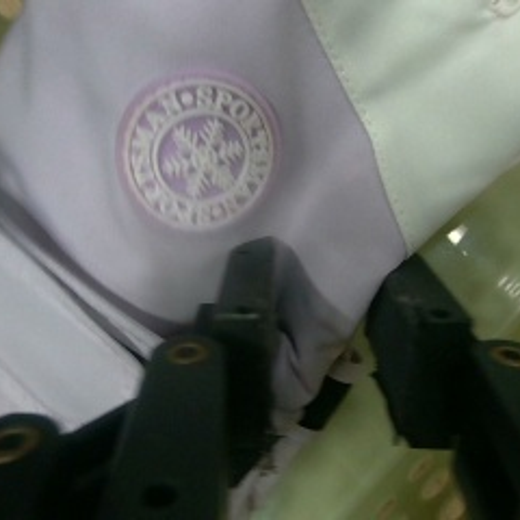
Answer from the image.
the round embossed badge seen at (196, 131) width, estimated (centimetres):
3
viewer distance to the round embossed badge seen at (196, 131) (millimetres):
87
